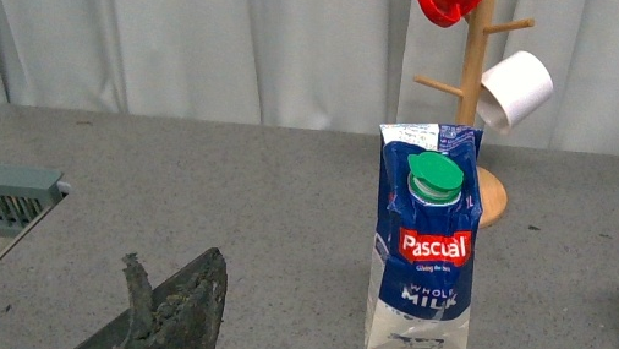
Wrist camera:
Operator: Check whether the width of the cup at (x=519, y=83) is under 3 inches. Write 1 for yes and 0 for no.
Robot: 1
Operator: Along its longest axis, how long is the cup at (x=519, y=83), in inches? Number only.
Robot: 3.5
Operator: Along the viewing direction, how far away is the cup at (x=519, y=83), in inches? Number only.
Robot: 20.1
